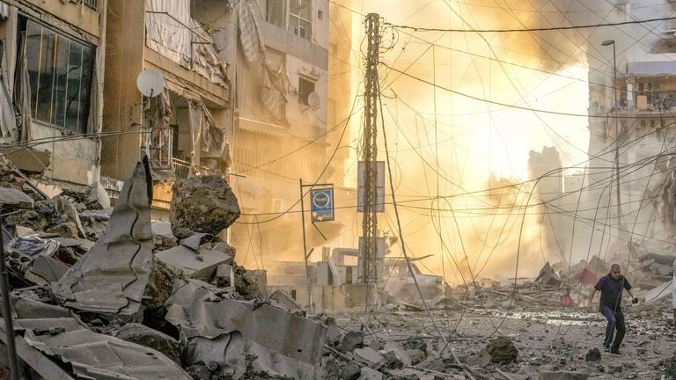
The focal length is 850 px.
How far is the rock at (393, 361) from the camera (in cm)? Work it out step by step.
Opposite edges: (381, 352), (402, 366)
Actual size ≈ 32.2 cm
Size in pixels = √((402 - 381)² + (366 - 352)²) = 25 px
Depth = focal length × actual size / size in pixels = 850 × 32.2 / 25 = 1094.8 cm
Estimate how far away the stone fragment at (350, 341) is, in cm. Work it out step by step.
Opposite edges: (337, 347), (364, 335)
Actual size ≈ 38.3 cm
Size in pixels = √((364 - 337)² + (347 - 335)²) = 30 px
Depth = focal length × actual size / size in pixels = 850 × 38.3 / 30 = 1085.2 cm
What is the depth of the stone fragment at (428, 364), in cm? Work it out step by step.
Opposite edges: (415, 365), (445, 367)
Actual size ≈ 38.7 cm
Size in pixels = √((445 - 415)² + (367 - 365)²) = 30 px
Depth = focal length × actual size / size in pixels = 850 × 38.7 / 30 = 1096.5 cm
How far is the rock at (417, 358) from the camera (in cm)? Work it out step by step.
Opposite edges: (405, 353), (427, 353)
Actual size ≈ 32.1 cm
Size in pixels = 427 - 405 = 22 px
Depth = focal length × actual size / size in pixels = 850 × 32.1 / 22 = 1240.2 cm
